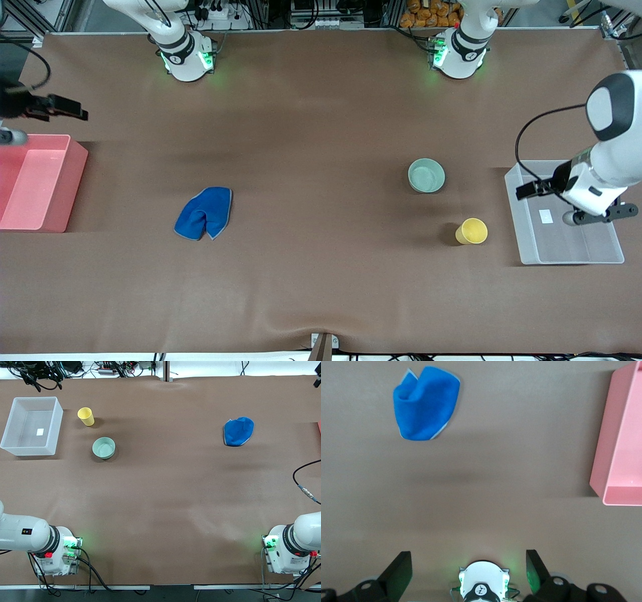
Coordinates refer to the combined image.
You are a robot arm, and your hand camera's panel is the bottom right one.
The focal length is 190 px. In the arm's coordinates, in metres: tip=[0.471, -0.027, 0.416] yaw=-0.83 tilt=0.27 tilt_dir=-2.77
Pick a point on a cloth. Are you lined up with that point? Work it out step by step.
Cloth: at (426, 402)
Spot straight below the gripper: (491, 450)
Error right in the image: about -0.156 m
Error up in the image: about 0.128 m
Image right, in the arm's axes = (cos(yaw), sin(yaw)) = (cos(-0.83), sin(-0.83)) = (0.675, -0.738)
Image up, in the arm's axes = (-sin(yaw), cos(yaw)) = (0.738, 0.675)
Move = error right * image right + error up * image up = -0.156 * (0.675, -0.738) + 0.128 * (0.738, 0.675) = (-0.011, 0.202) m
Target = tip + move = (0.471, -0.027) + (-0.011, 0.202) = (0.460, 0.175) m
Length of the move = sqrt((-0.011)^2 + 0.202^2) = 0.202 m
Lined up (within 0.02 m)? 0.202 >= 0.02, so no
